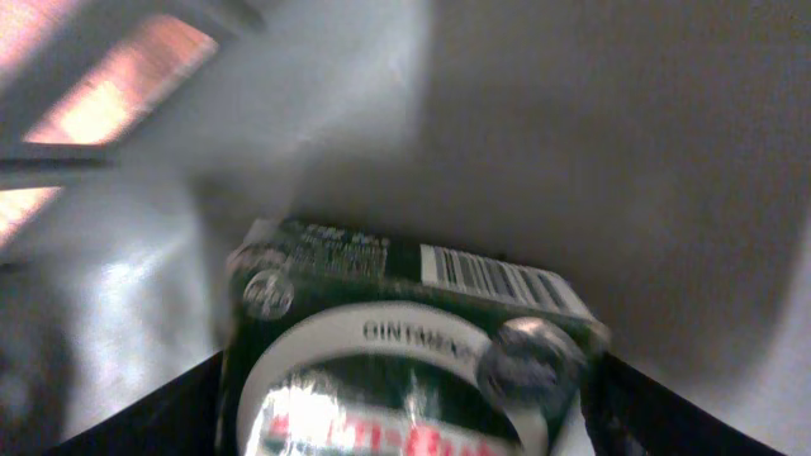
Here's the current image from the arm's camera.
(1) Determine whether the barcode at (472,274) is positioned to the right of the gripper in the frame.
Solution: yes
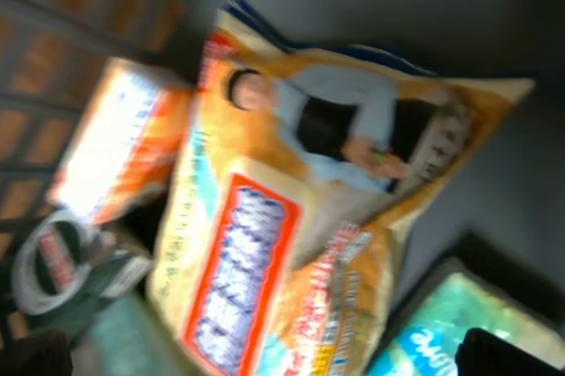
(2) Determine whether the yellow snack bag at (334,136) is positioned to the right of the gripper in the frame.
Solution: yes
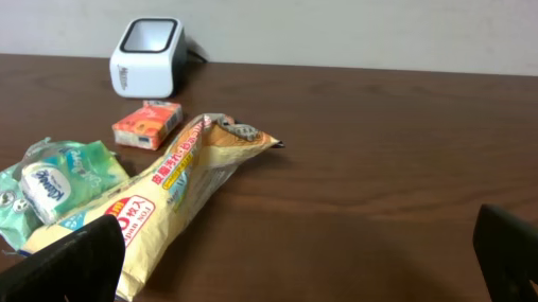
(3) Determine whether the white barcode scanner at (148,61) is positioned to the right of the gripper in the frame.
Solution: no
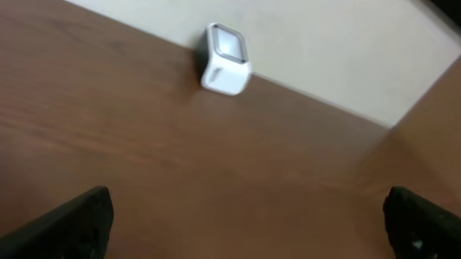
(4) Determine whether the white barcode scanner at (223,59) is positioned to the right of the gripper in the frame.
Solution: no
